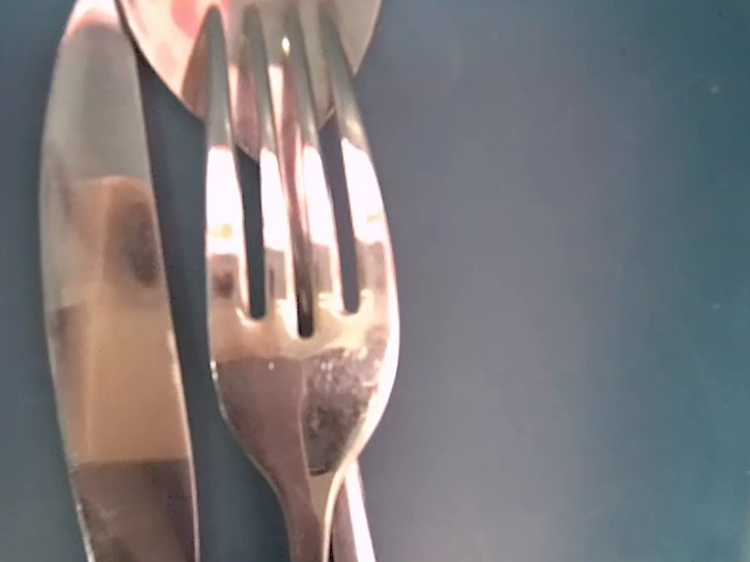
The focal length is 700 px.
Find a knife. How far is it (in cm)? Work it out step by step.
Pixel: (114, 362)
Edge pixels: (55, 388), (178, 371)
Size in the image = sqrt((178 - 55)**2 + (388 - 371)**2) = 124 px
Actual size ~ 1.7 cm
Distance = focal length * actual size / size in the image = 700 * 1.7 / 124 = 9.6 cm
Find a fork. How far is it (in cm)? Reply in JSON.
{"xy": [301, 378], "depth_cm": 9.4}
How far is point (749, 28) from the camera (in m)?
0.103
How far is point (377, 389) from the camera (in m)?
0.096
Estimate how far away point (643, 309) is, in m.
0.108
